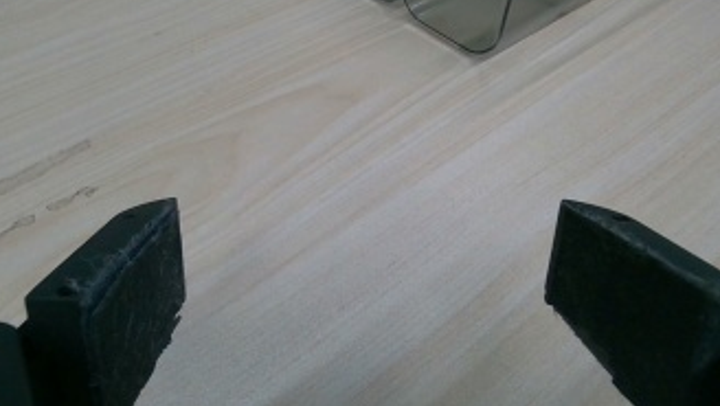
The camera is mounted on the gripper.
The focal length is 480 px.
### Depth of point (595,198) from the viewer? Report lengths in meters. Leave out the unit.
0.175

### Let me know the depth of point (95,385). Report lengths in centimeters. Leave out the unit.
6.6

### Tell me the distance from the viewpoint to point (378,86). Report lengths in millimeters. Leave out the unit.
211

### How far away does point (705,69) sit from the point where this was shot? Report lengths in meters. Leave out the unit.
0.217

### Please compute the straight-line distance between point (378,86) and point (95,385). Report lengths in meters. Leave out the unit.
0.171

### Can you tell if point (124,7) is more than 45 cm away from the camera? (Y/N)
N

